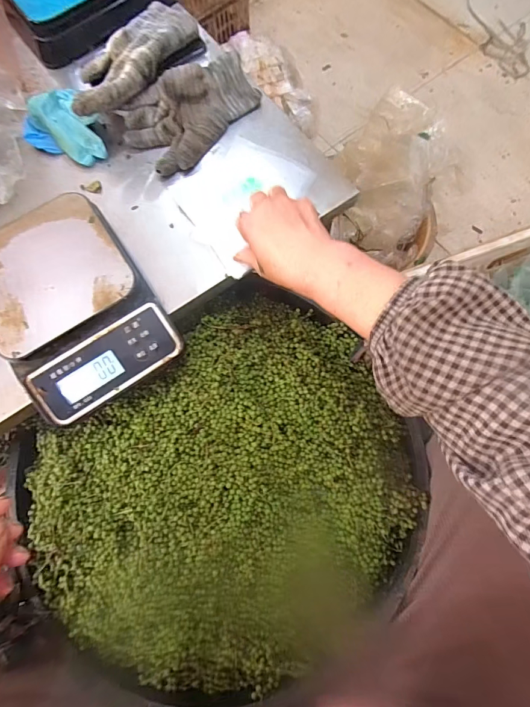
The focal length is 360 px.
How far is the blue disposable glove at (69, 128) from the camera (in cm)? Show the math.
Endpoints: (25, 139), (103, 140)
Actual span ≈ 9.8 cm
Span in the image = √((103 - 25)² + (140 - 139)²) = 78 px
Depth = focal length · actual span / span in the image = 360 · 9.8 / 78 = 45.2 cm
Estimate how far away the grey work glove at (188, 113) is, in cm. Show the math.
Endpoints: (126, 146), (237, 54)
Actual span ≈ 17.7 cm
Span in the image = √((237 - 126)² + (146 - 54)²) = 144 px
Depth = focal length · actual span / span in the image = 360 · 17.7 / 144 = 44.2 cm
